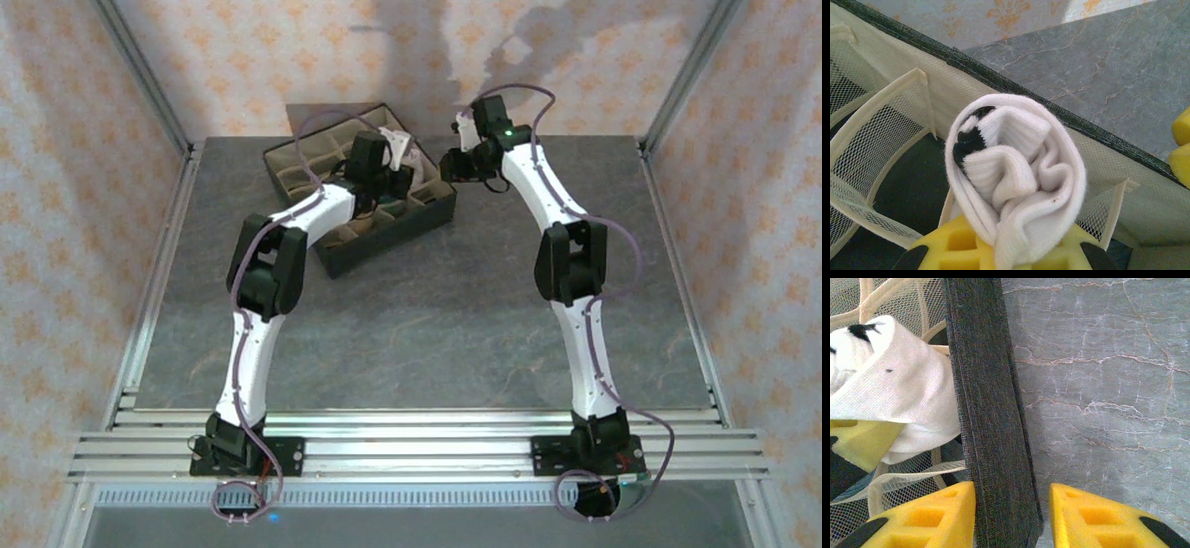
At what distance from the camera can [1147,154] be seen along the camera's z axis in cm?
10.1

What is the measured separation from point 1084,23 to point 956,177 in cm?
34.5

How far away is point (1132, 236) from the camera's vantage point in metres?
0.161

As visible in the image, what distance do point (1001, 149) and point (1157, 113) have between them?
10.44 inches

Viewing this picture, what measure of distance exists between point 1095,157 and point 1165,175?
3.1 centimetres

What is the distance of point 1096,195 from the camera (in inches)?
4.88

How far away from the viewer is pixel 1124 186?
10.9 centimetres

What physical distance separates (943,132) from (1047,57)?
17.1cm

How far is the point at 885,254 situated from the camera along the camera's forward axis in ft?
0.488

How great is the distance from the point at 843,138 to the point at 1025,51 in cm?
22.6

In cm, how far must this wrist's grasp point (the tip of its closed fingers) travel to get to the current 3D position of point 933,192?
9.9

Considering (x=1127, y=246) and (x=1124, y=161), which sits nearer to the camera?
(x=1124, y=161)

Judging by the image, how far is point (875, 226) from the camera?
0.092 meters

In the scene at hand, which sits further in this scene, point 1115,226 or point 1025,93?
point 1115,226

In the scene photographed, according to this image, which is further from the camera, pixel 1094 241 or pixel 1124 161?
pixel 1124 161

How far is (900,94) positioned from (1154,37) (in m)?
0.375

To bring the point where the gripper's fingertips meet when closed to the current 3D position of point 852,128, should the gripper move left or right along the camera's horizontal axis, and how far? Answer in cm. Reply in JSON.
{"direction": "left", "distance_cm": 7.7}

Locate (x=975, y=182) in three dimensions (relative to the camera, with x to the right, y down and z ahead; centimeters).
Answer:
(-0.9, 1.4, 6.5)

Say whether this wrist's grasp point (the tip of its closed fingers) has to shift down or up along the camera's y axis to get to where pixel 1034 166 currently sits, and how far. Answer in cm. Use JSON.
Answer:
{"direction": "up", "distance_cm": 2.6}

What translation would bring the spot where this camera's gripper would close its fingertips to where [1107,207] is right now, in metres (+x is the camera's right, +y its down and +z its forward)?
(0.050, 0.002, 0.019)

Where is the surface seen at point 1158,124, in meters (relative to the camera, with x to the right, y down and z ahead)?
(0.170, -0.012, 0.247)

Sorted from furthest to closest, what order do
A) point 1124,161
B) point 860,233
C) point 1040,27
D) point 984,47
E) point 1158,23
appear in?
point 1158,23, point 1040,27, point 984,47, point 860,233, point 1124,161

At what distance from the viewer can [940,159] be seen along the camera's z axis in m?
0.187

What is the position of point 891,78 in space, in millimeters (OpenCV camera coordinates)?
(-79, -39, 149)

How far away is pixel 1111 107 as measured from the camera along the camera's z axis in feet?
0.822

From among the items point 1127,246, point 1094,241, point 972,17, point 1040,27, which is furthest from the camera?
point 1040,27

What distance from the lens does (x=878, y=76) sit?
0.525 feet
